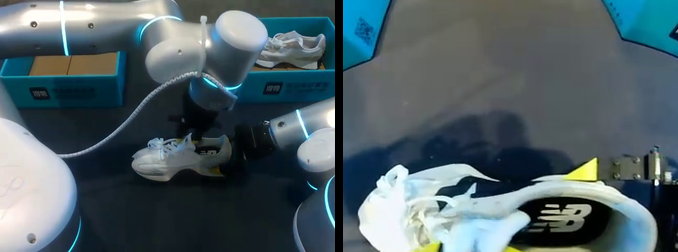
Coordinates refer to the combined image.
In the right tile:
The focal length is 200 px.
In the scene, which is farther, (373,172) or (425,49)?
(425,49)

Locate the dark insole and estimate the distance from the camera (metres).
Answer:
(559,220), 0.166 metres

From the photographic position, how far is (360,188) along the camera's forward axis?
214mm

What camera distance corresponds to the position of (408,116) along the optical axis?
0.777 ft

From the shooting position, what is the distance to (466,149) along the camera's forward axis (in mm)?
223

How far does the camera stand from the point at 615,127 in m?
0.225

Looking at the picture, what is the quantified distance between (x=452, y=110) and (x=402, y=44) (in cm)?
15.8

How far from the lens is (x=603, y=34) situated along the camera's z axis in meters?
0.261

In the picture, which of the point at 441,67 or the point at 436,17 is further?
the point at 436,17

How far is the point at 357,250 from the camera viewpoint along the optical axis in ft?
0.618

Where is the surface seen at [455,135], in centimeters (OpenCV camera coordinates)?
(-6.4, 1.0, 22.8)

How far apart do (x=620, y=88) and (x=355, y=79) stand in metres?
0.411

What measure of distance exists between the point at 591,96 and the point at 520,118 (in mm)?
97

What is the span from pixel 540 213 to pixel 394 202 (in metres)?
0.131

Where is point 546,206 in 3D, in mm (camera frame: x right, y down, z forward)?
(35, 70, 166)

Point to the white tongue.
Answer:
(474, 236)

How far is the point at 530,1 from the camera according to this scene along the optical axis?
0.279 m

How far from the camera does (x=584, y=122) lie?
22.8cm
